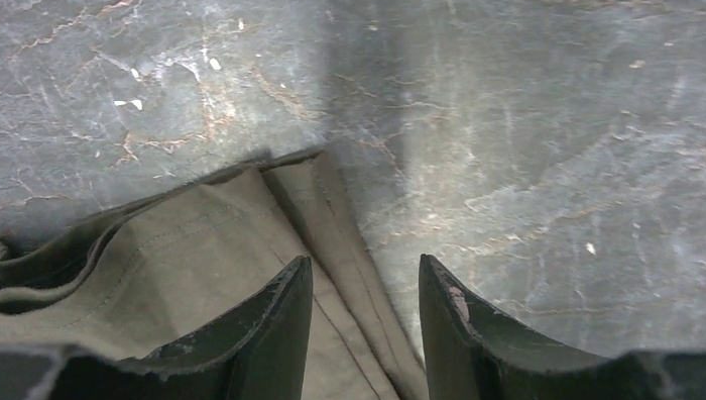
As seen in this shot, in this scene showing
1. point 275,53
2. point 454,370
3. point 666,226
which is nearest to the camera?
point 454,370

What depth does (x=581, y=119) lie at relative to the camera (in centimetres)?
15.9

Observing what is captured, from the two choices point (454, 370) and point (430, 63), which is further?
point (430, 63)

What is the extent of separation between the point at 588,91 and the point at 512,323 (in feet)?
0.35

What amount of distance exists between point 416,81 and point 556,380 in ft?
0.41

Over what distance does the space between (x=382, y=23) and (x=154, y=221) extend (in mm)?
109

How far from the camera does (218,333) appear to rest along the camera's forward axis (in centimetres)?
8.5

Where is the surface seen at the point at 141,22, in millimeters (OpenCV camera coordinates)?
(-68, -57, 145)

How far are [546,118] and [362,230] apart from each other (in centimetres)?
8.2

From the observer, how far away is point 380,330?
19.0 cm

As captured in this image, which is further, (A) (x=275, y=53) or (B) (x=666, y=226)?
(B) (x=666, y=226)

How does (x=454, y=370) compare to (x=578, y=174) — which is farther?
(x=578, y=174)

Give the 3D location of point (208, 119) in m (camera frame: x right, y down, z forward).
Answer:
(-0.051, -0.028, 0.158)

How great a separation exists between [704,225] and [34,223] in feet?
0.90

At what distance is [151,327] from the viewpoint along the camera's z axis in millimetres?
178

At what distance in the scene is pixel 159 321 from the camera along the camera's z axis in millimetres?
178

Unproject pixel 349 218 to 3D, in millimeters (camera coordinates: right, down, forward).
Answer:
(-1, 7, 173)

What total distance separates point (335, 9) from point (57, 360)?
13.3 cm

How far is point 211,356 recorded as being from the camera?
72mm

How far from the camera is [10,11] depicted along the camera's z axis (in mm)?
143

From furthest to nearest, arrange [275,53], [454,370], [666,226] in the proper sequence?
1. [666,226]
2. [275,53]
3. [454,370]

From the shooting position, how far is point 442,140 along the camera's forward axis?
162mm

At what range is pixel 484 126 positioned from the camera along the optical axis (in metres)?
0.16
